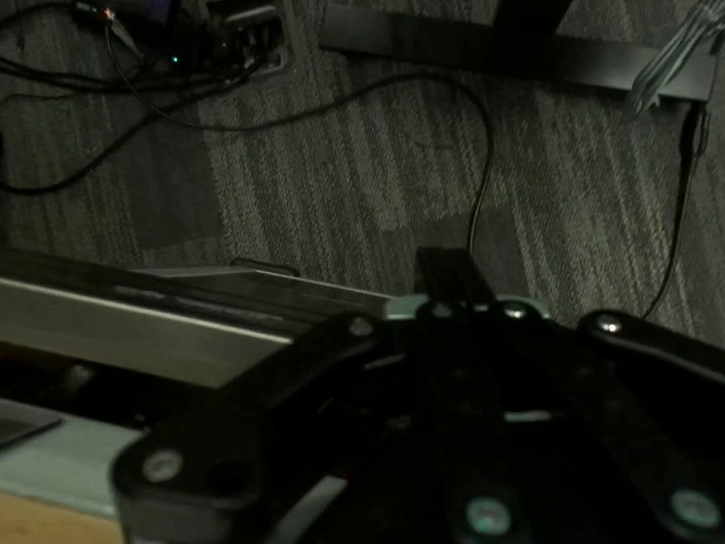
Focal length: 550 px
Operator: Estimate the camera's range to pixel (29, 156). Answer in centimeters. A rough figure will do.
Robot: approximately 105 cm
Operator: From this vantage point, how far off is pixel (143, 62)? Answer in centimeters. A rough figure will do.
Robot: approximately 101 cm
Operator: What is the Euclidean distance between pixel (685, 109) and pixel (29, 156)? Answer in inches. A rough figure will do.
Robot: approximately 46 in
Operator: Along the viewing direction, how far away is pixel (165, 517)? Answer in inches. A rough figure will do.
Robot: approximately 3 in
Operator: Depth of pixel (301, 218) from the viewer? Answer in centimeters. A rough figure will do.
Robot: approximately 99 cm
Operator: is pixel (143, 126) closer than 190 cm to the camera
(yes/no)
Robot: yes
